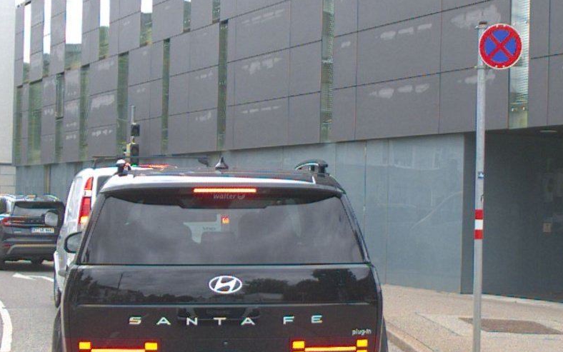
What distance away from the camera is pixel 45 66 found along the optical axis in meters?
45.3

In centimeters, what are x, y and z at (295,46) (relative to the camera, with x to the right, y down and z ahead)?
(32, -281, 2642)

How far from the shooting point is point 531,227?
2141cm

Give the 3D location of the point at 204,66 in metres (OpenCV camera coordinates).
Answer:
(-2.08, -2.81, 31.16)

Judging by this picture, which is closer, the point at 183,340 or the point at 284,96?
the point at 183,340

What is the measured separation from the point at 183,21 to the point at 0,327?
19.0 meters

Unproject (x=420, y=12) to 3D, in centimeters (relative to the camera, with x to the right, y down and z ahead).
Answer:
(263, -294, 2190)

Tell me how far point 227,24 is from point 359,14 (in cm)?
707

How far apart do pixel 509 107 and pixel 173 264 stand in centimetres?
1444

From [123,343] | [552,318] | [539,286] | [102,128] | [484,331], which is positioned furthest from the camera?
[102,128]

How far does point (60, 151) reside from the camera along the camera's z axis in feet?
143

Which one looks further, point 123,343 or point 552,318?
point 552,318

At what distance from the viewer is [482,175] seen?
2087cm

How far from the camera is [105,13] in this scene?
129 ft

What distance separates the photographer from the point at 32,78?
4689 centimetres

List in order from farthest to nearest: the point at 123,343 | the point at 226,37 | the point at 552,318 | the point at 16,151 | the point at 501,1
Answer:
the point at 16,151
the point at 226,37
the point at 501,1
the point at 552,318
the point at 123,343

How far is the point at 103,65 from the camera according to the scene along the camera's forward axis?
38.7 m

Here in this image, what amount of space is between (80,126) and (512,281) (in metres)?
22.9

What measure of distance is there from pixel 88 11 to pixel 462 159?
886 inches

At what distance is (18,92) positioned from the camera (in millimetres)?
48402

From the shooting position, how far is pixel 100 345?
19.4 ft

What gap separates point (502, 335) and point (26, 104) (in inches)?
1471

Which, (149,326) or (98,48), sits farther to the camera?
(98,48)
